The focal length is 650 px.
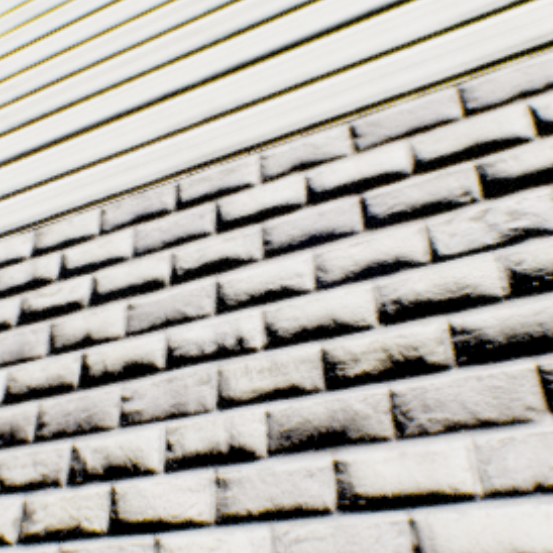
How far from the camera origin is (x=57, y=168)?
2.07 m

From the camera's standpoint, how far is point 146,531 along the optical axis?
4.38ft

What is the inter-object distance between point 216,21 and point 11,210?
0.93 metres

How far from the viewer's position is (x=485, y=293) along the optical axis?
1300 mm

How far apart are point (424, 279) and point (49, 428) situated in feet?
3.16

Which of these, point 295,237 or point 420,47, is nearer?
point 295,237

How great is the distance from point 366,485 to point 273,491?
183 mm

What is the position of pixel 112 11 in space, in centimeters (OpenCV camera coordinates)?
(-64, -103, 241)

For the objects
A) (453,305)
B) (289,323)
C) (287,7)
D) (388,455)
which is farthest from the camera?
(287,7)

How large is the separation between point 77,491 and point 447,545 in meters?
0.80

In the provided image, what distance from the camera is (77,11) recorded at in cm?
253

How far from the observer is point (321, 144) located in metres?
1.65

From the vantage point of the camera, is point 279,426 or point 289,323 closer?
point 279,426

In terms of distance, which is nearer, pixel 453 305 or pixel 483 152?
pixel 453 305

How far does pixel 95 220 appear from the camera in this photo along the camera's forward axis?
1.86 meters

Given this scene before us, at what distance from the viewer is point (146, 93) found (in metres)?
2.06

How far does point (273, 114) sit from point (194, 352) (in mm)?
706

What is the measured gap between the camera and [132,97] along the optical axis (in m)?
2.09

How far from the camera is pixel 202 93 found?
6.38ft

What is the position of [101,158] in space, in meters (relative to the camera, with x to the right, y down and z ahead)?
(-0.56, -0.38, 2.00)

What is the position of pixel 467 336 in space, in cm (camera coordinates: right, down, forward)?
(35, 11, 127)

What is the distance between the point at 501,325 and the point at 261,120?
87 cm

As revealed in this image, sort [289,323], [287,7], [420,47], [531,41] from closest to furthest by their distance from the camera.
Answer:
[289,323], [531,41], [420,47], [287,7]
